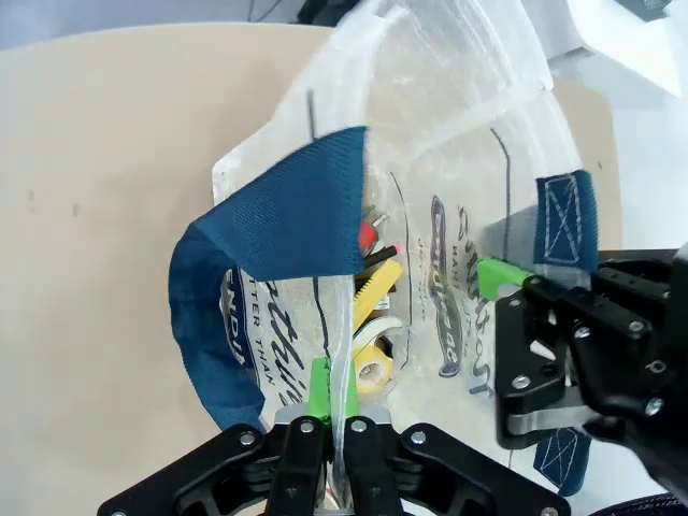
If you stretched a string from pixel [178, 47] straight to pixel [211, 187], how long would it be, in inches? Digits only. 6.2
Is pixel [211, 187] nearer the camera than pixel [206, 453], or is it the reverse? pixel [206, 453]
distance from camera to pixel [25, 182], in inches? Digits only. 11.3
How much farther from the viewer is pixel [679, 186] than pixel [32, 427], in inches? Digits only. 18.2
What distance is pixel [154, 349] from the camera at, in inches? Digits only. 13.9
Give me the range from the camera to pixel [178, 47]. Report lengths in inches. Digits only. 12.8
If I drew a straight line from pixel [154, 349] to pixel [32, 427], how long would it be, in inches? Digits only. 7.4
